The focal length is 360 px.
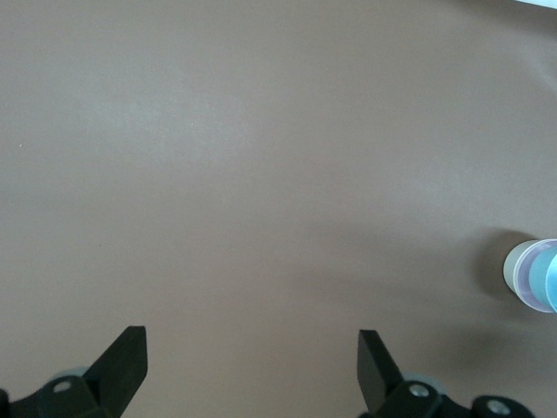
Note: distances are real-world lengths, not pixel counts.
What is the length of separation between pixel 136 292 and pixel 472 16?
70.8 cm

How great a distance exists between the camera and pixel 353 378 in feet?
2.026

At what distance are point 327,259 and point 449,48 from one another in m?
0.391

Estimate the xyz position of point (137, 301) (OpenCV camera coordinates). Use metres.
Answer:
(-0.240, 0.158, 0.605)

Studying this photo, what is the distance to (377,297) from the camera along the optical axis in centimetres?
60.8

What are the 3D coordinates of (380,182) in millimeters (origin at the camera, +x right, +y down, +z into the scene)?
(167, -44, 593)

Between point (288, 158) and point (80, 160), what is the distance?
342 mm

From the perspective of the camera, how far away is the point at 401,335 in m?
0.613

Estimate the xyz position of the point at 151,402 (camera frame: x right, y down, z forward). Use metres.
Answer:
(-0.224, 0.341, 0.621)

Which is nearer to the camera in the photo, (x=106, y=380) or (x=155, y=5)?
(x=106, y=380)

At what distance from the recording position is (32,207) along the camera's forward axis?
1.936ft

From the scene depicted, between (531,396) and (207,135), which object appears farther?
(531,396)

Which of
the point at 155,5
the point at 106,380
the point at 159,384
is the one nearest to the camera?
the point at 106,380

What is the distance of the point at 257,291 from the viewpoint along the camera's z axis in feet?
1.985

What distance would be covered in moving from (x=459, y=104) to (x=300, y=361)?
0.504 metres

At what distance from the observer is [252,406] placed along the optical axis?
62.2 centimetres

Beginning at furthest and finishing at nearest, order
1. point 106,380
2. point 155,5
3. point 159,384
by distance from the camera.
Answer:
1. point 159,384
2. point 155,5
3. point 106,380

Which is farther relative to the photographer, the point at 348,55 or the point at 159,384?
the point at 159,384

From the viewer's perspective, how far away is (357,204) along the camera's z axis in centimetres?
59.5

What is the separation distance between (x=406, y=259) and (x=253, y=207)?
0.271 metres

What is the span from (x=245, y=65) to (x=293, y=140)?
0.464 feet

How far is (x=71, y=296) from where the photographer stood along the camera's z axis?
0.604 m

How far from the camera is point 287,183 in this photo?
59.1 centimetres
